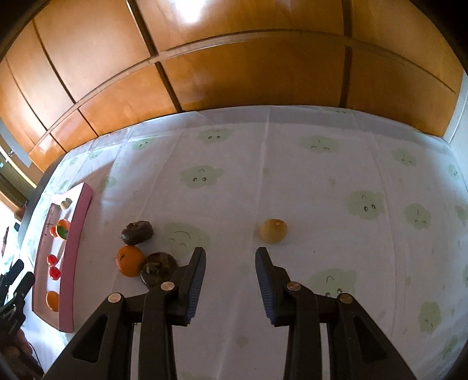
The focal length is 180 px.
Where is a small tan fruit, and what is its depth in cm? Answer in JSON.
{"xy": [273, 230], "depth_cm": 17.7}
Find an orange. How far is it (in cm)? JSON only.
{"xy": [130, 257], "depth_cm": 17.8}
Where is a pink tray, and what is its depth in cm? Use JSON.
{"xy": [77, 210], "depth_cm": 25.0}
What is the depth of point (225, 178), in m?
0.25
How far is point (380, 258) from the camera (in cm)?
14.7
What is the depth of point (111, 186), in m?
0.30
